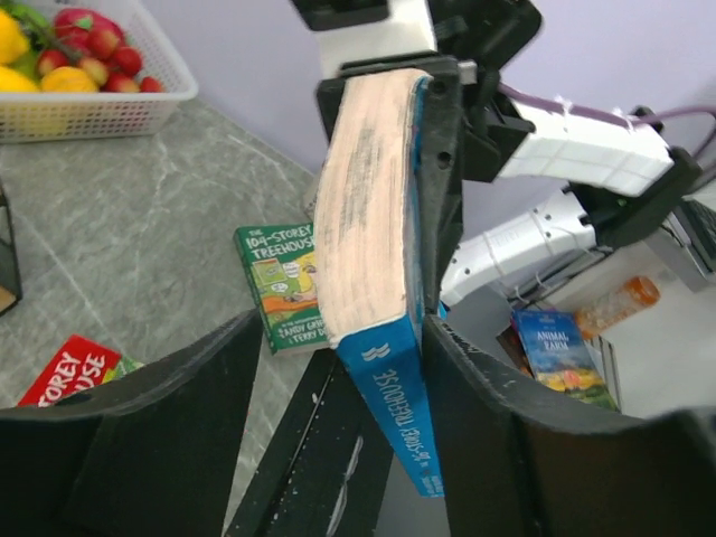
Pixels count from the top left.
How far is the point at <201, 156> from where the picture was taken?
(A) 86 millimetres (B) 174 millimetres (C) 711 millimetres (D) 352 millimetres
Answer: C
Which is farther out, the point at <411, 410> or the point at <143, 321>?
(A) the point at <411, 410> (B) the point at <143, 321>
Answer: B
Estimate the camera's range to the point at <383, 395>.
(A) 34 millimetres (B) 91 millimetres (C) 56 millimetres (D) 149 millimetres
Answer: D
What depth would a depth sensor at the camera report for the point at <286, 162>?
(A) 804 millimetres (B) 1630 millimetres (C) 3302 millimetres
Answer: A
